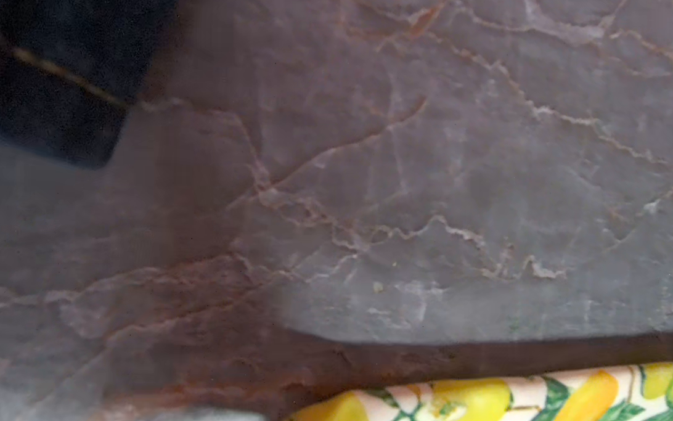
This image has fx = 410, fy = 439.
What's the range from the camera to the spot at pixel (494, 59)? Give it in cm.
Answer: Approx. 11.3 cm
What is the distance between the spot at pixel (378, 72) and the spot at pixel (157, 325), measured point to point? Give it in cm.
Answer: Approx. 7.6 cm
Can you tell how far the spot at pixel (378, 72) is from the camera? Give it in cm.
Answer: Approx. 10.2 cm
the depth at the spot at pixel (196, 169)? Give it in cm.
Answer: Approx. 9.1 cm
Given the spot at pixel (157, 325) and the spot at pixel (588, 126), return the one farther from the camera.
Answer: The spot at pixel (588, 126)
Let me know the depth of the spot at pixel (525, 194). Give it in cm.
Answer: Approx. 12.2 cm
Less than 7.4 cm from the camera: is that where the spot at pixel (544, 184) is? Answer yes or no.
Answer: No
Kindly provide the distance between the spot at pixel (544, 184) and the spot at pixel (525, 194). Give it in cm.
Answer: Approx. 0.7 cm
